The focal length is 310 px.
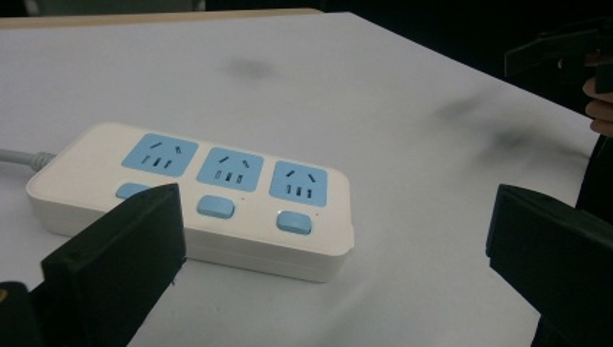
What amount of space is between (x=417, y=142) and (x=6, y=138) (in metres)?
0.333

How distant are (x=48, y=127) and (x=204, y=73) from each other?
153 mm

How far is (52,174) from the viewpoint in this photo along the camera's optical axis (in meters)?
0.161

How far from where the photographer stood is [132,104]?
268mm

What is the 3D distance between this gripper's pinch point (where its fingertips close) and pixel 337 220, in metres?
0.066

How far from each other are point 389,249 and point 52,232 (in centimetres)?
19.5

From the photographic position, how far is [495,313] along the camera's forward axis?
0.615ft

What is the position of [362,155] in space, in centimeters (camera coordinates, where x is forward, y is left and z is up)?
(28.1, -4.9, 1.6)

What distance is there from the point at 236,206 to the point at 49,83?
230 mm

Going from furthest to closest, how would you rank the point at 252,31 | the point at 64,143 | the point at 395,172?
1. the point at 252,31
2. the point at 395,172
3. the point at 64,143

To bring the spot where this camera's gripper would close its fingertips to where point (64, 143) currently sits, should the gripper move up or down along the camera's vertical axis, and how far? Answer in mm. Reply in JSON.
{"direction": "up", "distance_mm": 28}

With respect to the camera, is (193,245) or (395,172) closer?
(193,245)

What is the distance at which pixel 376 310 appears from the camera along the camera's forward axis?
0.173 m

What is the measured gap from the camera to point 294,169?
0.200 meters

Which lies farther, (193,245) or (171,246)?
(193,245)

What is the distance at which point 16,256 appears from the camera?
0.155 metres

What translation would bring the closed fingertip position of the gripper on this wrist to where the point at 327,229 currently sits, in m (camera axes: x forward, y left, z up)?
(0.056, -0.002, -0.022)

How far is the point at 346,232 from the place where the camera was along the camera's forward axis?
17.1cm

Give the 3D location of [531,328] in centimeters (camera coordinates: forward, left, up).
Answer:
(18.4, -13.3, -9.2)

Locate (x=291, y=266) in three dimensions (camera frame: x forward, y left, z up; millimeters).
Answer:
(167, 8, -49)

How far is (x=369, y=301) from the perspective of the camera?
17.6cm

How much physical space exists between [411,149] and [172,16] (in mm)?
382

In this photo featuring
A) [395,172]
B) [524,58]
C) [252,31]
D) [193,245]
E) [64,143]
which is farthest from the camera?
[252,31]

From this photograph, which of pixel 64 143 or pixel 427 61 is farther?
pixel 427 61

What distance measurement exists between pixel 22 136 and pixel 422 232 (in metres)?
0.289

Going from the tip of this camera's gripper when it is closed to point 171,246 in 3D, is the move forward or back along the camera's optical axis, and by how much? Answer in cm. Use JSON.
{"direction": "back", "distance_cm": 3.6}

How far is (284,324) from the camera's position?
15.7cm
